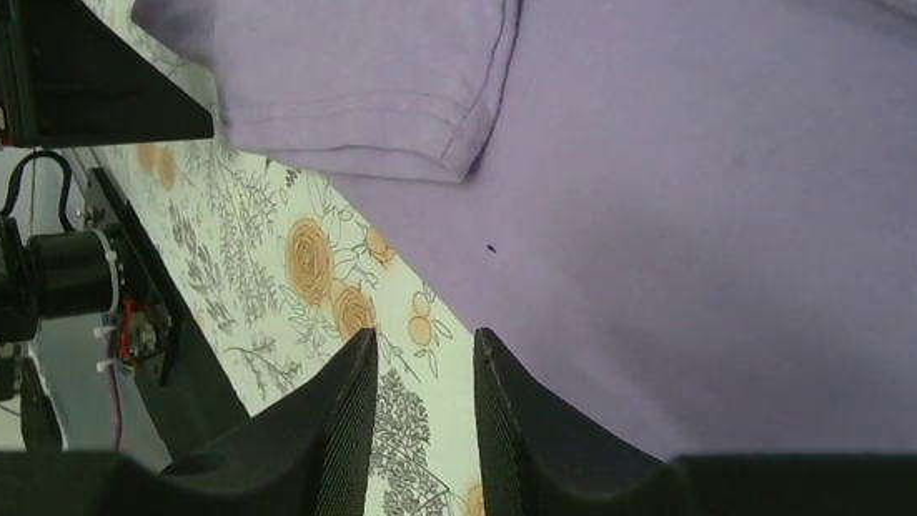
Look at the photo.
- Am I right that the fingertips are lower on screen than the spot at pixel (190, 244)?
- Yes.
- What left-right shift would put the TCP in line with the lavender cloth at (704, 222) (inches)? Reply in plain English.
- Compared with the fingertips, the lavender cloth at (704, 222) sits off to the side by 3 inches to the right.
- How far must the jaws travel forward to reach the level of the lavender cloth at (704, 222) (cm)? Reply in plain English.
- The forward offset of the lavender cloth at (704, 222) from the gripper's fingertips along the gripper's pointing direction is 3 centimetres.
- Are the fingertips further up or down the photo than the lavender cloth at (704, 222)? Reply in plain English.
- The fingertips are further down in the photo.
